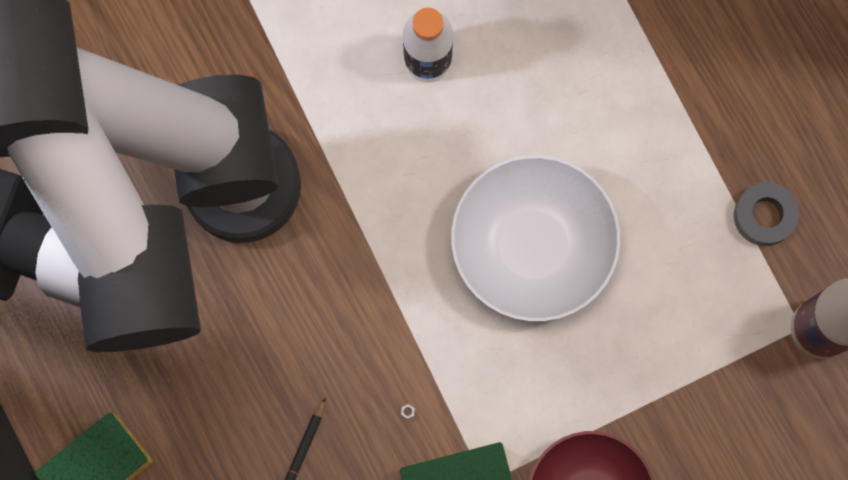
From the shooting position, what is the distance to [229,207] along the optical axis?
161.5cm

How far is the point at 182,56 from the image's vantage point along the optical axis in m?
1.702

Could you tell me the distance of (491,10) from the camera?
171.0 cm

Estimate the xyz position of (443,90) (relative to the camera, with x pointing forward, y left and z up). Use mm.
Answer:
(1694, -20, 156)

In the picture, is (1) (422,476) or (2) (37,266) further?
(1) (422,476)

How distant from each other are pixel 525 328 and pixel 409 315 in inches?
4.67

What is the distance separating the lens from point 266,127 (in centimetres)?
148.8

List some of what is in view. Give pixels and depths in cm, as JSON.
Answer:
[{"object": "bottle", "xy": [428, 45], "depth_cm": 159.7}, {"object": "sponge", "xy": [98, 455], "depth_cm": 159.2}]

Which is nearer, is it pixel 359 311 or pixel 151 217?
pixel 151 217

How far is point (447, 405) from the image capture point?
1.633 metres

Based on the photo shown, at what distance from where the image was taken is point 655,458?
1.623 metres

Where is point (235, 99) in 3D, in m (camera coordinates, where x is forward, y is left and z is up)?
(1.460, 0.170, 0.127)

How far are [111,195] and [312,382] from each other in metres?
0.458

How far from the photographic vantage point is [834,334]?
1.517 metres

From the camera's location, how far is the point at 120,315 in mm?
1248

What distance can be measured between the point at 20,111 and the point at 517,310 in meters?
0.621

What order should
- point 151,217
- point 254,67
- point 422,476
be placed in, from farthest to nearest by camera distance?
point 254,67 > point 422,476 > point 151,217

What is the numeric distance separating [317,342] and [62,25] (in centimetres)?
54.4
